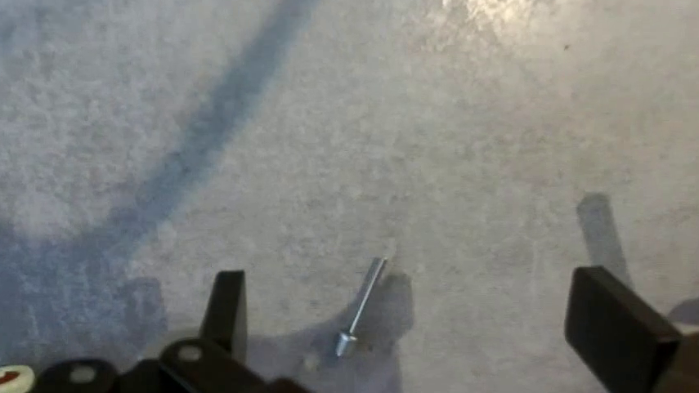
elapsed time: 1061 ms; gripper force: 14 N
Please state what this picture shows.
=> The picture shows a small, slender metallic object lying on a mottled grey surface between the dark fingers of a gripper.
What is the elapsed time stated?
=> 1061 ms
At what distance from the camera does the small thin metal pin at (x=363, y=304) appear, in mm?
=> About 215 mm
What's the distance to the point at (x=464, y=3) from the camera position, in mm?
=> About 210 mm
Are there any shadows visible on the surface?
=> Yes, several shadows fall across the surface.
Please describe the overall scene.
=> A mottled grey surface fills most of the view, with soft shadows across it and a bright reflection near the top. A small, thin metallic object with a wider end lies near the bottom centre. Dark gripper parts are visible along the lower edge on the left and right.
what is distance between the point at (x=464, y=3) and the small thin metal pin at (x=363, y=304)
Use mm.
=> About 109 mm
